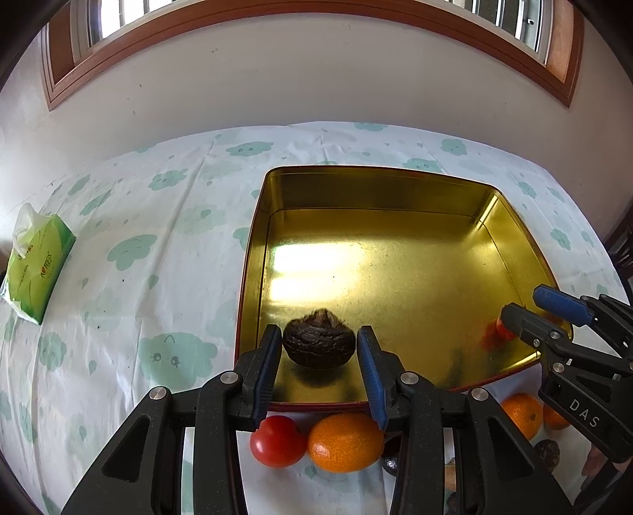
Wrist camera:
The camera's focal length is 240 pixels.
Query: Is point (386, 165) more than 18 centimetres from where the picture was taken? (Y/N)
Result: Y
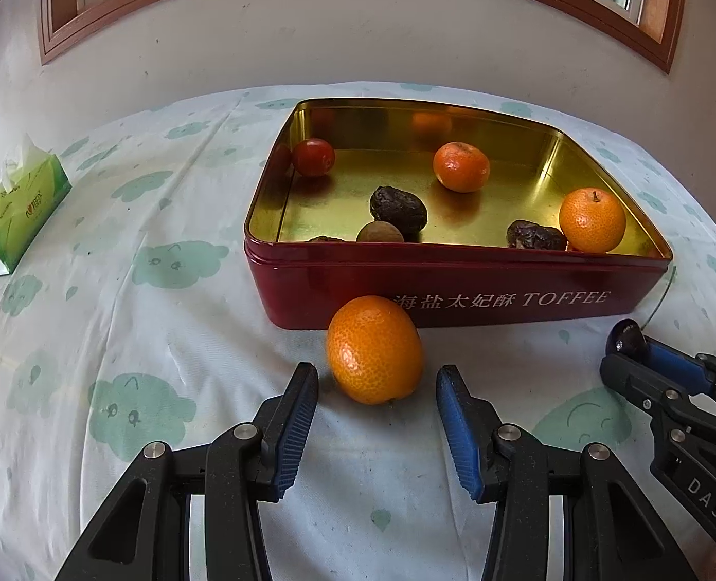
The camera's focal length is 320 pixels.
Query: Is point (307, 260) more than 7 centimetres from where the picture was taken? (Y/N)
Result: Y
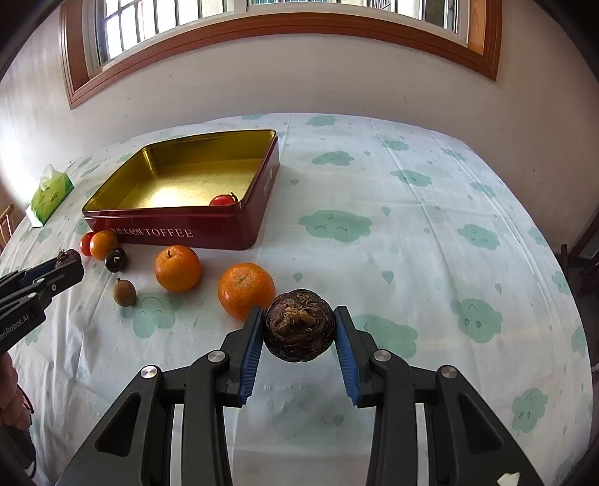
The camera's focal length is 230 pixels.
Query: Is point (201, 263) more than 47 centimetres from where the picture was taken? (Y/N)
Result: N
